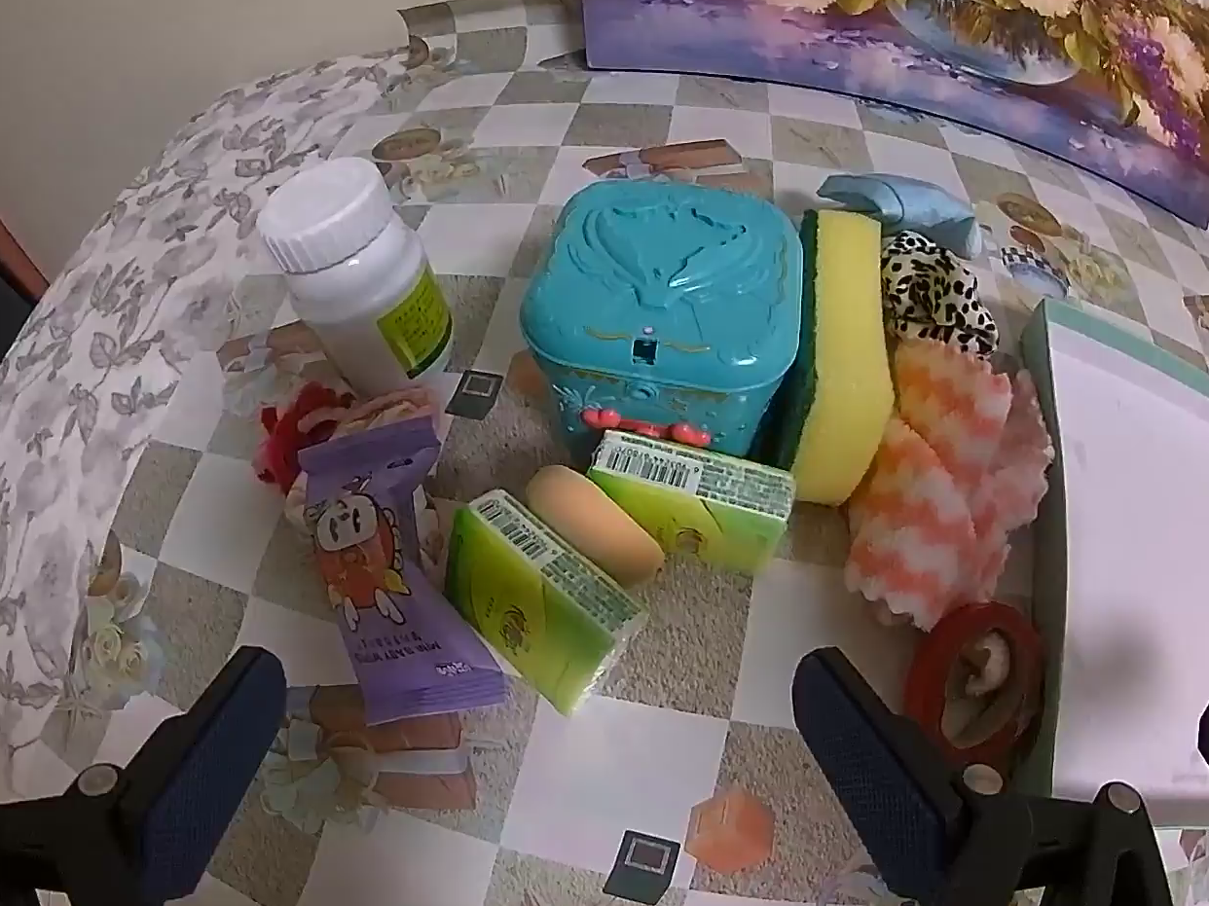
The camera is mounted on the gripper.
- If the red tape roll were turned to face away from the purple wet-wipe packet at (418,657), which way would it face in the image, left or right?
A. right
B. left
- A
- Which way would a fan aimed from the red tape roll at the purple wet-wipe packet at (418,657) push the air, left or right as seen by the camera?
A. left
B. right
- A
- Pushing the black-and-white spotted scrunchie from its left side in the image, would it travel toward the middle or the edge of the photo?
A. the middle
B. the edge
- B
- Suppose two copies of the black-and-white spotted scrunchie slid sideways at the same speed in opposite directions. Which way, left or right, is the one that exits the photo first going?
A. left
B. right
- B
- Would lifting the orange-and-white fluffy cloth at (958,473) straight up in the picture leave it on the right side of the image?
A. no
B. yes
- B
